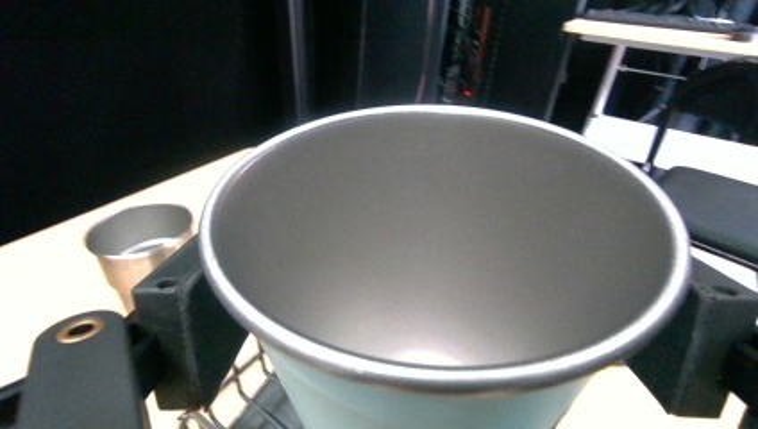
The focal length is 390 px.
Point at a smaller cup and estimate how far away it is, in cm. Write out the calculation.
Pixel: (133, 240)
Endpoints: (105, 276), (164, 203)
Size in the image = √((164 - 105)² + (276 - 203)²) = 94 px
Real size ≈ 7.6 cm
Distance from the camera = focal length · real size / size in the image = 390 · 7.6 / 94 = 31.5 cm
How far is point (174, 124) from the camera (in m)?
1.256
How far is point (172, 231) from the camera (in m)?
0.347
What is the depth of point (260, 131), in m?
1.549
